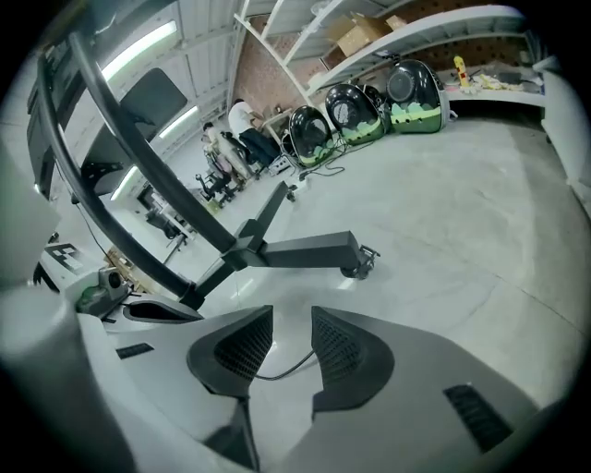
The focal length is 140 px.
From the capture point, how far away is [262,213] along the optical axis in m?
0.455

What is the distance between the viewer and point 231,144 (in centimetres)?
232.0

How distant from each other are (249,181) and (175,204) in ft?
10.008

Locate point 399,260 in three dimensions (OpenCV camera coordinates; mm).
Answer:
(197, 39, 218)

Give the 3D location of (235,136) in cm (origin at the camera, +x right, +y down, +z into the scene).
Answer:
(-85.4, -157.7, 179.8)

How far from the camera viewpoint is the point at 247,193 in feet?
6.413

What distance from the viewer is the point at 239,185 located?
2975 mm

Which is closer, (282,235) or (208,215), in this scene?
(208,215)

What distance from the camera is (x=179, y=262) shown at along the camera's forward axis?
163.4 cm

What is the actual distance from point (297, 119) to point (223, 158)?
8.130 feet

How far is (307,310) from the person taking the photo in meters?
0.255

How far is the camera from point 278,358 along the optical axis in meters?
0.211

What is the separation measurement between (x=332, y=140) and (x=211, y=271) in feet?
3.644

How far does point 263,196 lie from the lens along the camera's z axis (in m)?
1.225

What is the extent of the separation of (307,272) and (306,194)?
0.458m

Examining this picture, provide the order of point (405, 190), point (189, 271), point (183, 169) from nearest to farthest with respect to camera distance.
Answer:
point (405, 190)
point (189, 271)
point (183, 169)

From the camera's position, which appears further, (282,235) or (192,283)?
(282,235)

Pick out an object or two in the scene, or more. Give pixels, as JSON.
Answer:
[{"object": "cable", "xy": [283, 374]}]
